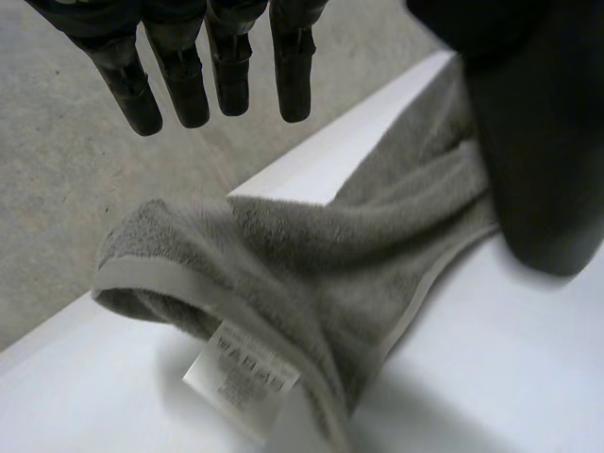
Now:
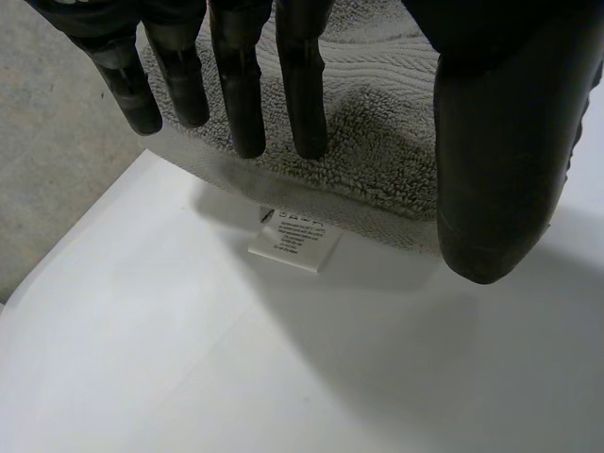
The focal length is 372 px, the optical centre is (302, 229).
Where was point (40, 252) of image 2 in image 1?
[0, 345]
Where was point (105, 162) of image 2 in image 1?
[92, 267]
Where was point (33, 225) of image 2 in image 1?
[4, 317]
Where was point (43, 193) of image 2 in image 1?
[25, 289]
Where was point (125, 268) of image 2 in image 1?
[96, 404]
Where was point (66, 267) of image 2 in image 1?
[32, 380]
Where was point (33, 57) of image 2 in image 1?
[57, 173]
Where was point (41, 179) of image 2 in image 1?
[27, 276]
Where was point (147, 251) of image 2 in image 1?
[120, 392]
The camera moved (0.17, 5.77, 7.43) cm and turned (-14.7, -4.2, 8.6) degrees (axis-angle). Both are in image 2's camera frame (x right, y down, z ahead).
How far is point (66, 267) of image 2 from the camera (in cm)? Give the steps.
Same point in image 1: (32, 380)
Lens distortion: small
Without the rotation = (32, 380) rotated by (14.7, 4.2, -8.6) degrees = (105, 305)
Shift in x = 105 - 66 = 39 px
Pixels from centre = 105 - 302 = -197 px
Depth = (focal length * move right - pixels from centre * move ahead) / shift = (372 * 0.17 - (-197) * 7.43) / 39 = (63.24 - (-1463.71)) / 39 = 1526.95 / 39 = 39.2 cm
